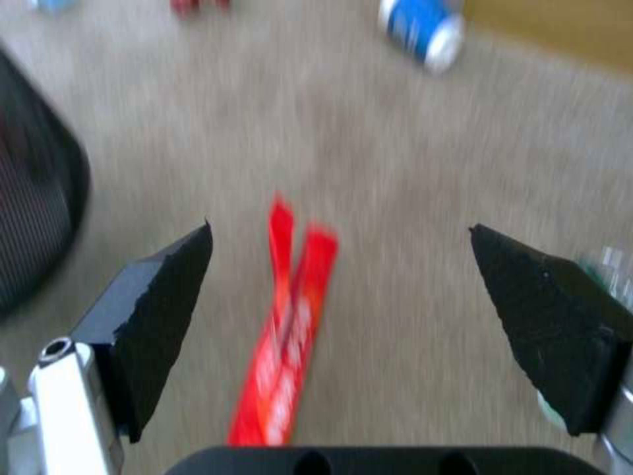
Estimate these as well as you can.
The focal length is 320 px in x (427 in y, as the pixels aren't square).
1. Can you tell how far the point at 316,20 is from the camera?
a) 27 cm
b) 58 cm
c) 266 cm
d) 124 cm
b
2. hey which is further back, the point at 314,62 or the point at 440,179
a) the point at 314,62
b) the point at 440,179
a
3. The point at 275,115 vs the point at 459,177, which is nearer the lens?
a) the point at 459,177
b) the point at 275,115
a
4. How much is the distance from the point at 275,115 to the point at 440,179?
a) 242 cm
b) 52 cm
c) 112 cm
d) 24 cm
d
